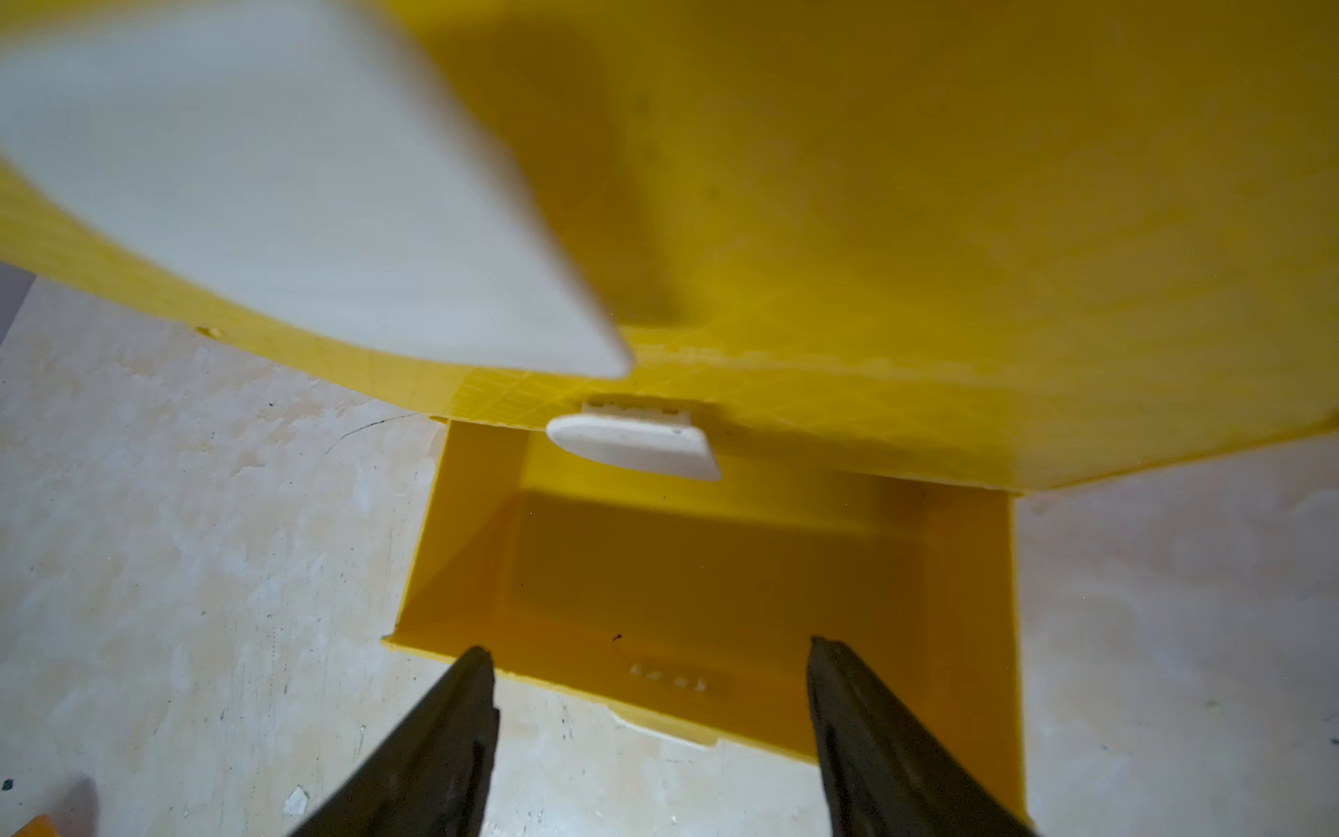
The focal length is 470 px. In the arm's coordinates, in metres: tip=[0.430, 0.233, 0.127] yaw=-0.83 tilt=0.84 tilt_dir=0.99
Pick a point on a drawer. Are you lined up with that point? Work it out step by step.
Drawer: at (769, 547)
Going straight down, the gripper lands at: (727, 627)
Gap right in the image ≈ 0.019 m
Gap up in the image ≈ 0.030 m
Image right, in the arm's axes = (cos(yaw), sin(yaw)) = (cos(-0.83), sin(-0.83)) = (0.675, -0.738)
Image up, in the arm's axes = (-sin(yaw), cos(yaw)) = (0.738, 0.675)
Move = gap right × image right + gap up × image up = 0.019 × (0.675, -0.738) + 0.030 × (0.738, 0.675) = (0.035, 0.006) m
Goal = tip + move = (0.430, 0.233) + (0.035, 0.006) = (0.465, 0.239) m
Distance to move = √(0.035² + 0.006²) = 0.036 m
Lined up (within 0.02 m)? 0.036 ≥ 0.02, so no
